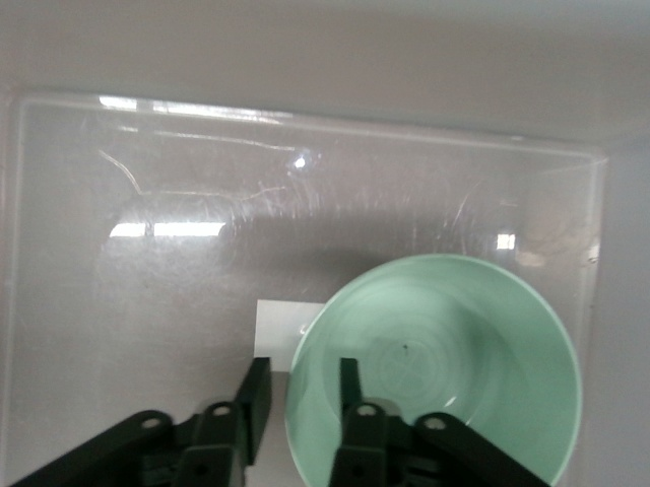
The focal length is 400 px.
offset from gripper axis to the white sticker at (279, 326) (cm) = left 1.4, up 2.0
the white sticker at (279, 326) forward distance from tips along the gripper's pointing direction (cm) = 3.5
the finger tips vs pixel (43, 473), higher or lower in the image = higher
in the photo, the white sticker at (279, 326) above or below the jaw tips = above
